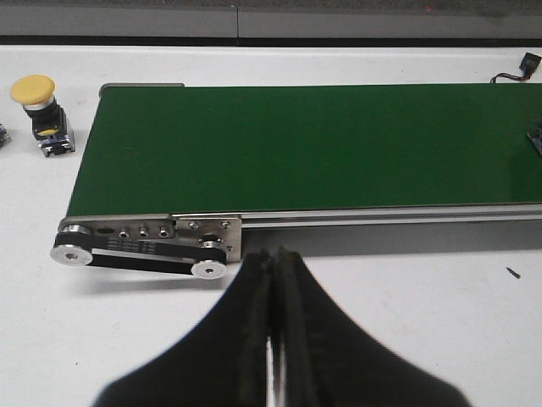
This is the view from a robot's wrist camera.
the yellow button at column 32, row 89 width, estimated (centimetres):
3.7
